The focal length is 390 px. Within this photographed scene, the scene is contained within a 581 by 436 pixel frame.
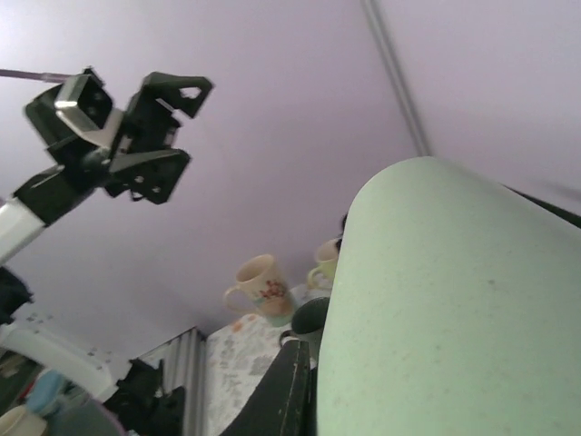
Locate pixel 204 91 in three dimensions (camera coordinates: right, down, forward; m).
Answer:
(-0.094, -0.140, 0.440)

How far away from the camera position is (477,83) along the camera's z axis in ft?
2.113

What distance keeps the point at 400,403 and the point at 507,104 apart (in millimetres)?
662

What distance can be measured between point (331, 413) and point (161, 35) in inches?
34.05

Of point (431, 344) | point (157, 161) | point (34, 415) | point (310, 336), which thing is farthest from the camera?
point (34, 415)

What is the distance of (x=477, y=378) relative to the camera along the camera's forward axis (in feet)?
0.201

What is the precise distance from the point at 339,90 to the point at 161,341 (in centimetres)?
76.3

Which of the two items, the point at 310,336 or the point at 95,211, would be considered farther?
the point at 95,211

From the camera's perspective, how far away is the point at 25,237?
1.728 ft

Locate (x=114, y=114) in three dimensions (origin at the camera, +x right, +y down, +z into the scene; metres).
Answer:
(-0.183, -0.108, 0.421)

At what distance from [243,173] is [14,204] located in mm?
474

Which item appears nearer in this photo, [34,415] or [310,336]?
[310,336]

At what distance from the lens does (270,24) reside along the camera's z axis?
2.668 ft

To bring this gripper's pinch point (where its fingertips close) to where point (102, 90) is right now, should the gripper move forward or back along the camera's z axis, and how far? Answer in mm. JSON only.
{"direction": "forward", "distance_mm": 311}

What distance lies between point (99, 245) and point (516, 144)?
2.887 ft

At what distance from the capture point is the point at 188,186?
897 millimetres

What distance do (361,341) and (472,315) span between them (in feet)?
0.075

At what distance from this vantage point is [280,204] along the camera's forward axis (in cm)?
94.8

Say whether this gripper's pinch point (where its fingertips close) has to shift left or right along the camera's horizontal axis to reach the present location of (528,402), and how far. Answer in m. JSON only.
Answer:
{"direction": "right", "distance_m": 0.027}

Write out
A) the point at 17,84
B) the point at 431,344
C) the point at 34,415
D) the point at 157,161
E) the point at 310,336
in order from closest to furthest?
the point at 431,344
the point at 157,161
the point at 310,336
the point at 17,84
the point at 34,415

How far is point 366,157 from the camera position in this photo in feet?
3.094

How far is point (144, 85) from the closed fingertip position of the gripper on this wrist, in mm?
423

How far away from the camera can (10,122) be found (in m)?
0.797

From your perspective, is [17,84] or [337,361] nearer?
[337,361]

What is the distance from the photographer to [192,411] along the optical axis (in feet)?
2.446

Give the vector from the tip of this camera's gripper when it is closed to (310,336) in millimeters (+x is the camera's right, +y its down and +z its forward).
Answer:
(27, 163, 554)

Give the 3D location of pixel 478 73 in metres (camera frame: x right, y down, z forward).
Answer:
(0.314, -0.241, 0.626)
